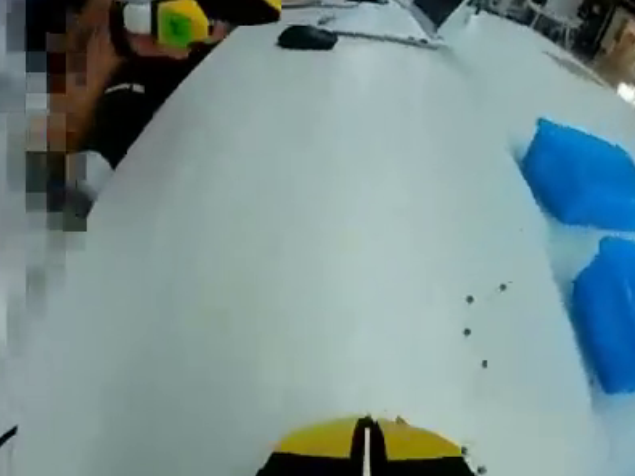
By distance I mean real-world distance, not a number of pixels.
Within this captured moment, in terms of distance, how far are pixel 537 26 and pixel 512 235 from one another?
18.678 feet

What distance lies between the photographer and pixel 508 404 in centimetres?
16.6

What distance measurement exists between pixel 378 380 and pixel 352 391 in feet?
0.054

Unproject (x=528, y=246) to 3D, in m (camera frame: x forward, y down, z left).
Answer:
(0.251, 0.005, -0.178)

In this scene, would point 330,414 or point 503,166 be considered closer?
point 330,414

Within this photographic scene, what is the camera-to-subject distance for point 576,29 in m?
3.436

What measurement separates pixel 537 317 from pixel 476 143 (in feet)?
0.729

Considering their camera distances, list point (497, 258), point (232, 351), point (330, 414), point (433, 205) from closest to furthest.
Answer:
point (330, 414)
point (232, 351)
point (497, 258)
point (433, 205)

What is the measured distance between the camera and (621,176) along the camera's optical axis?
0.939 ft

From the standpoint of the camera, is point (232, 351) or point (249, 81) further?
point (249, 81)

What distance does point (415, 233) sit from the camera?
25.4cm

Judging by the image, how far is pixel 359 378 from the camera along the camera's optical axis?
0.591ft

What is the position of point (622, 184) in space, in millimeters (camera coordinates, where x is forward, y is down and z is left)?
(278, -73, -353)

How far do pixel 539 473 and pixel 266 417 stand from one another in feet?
0.548

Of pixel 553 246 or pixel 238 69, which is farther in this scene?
pixel 238 69

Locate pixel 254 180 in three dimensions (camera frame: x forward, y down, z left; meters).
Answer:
(0.285, -0.048, 0.054)

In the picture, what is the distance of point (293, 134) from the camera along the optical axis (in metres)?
0.334

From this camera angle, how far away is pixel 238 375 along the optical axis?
179 mm

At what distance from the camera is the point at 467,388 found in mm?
175

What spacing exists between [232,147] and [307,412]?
0.811ft

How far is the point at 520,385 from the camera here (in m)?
0.174

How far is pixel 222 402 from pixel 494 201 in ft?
0.910

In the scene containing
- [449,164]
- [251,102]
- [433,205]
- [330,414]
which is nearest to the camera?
[330,414]
